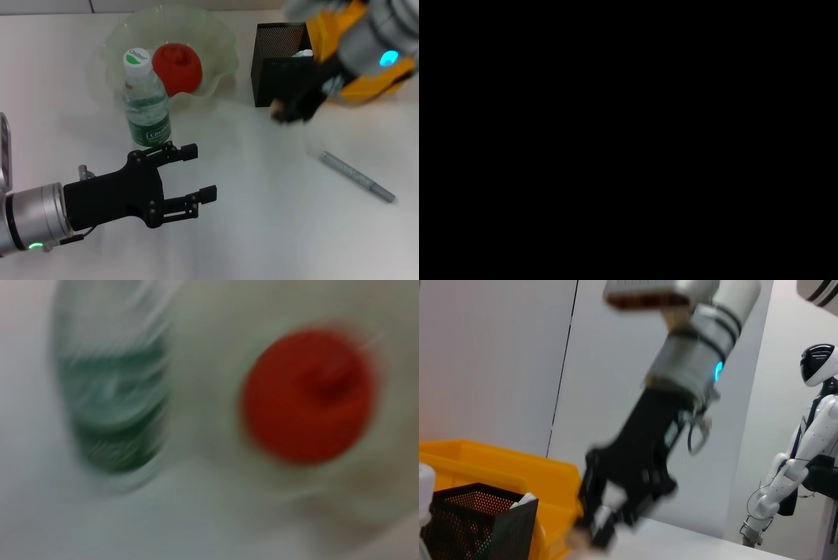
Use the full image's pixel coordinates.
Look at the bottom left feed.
The orange near x=305, y=393 is roughly 0.08 meters across.
